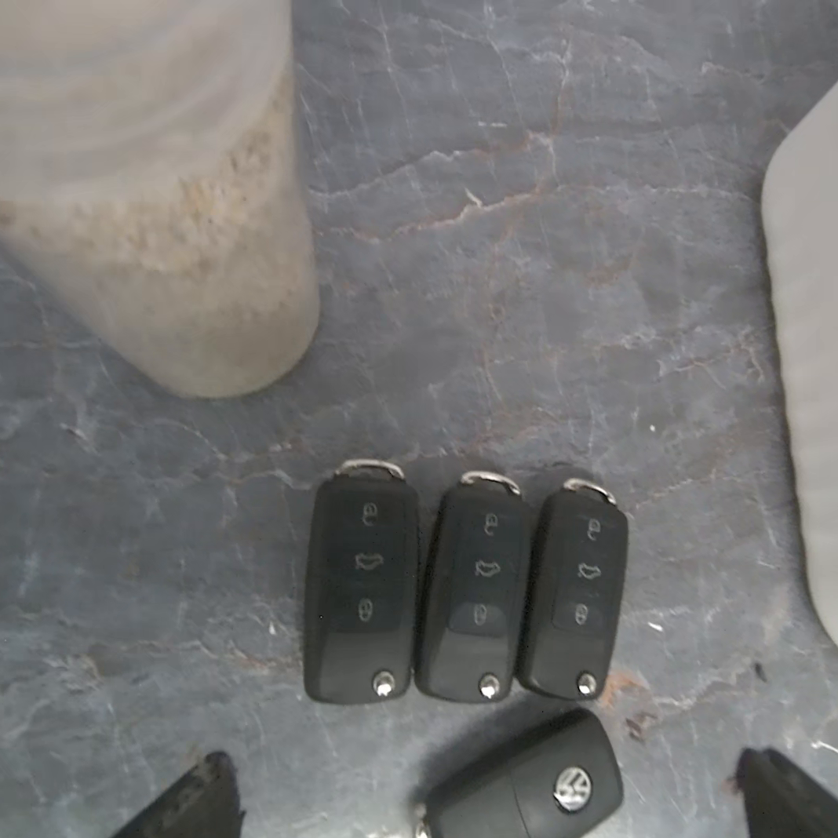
gripper moves left: farther from the black car key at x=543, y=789?
(A) No
(B) Yes

B

Would the gripper's fingertips be past the black car key after a 68 millimetres push forward?
(A) Yes
(B) No

A

